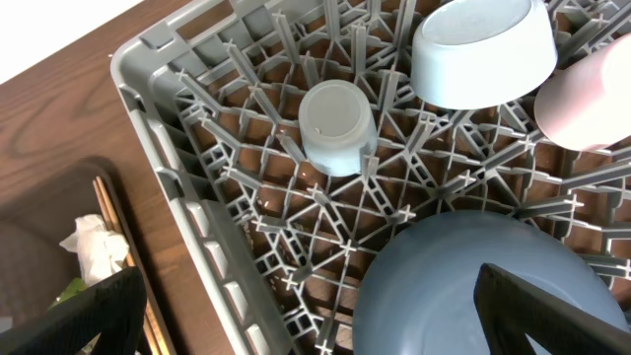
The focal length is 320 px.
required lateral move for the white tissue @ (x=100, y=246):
left
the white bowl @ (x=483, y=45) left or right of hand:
right
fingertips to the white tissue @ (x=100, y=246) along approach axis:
0.22 m
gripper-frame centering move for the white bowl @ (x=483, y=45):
right: 0.12 m / up: 0.06 m
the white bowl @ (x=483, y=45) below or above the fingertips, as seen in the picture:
above
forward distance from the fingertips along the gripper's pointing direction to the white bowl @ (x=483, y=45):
0.18 m
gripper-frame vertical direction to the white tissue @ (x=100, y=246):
down
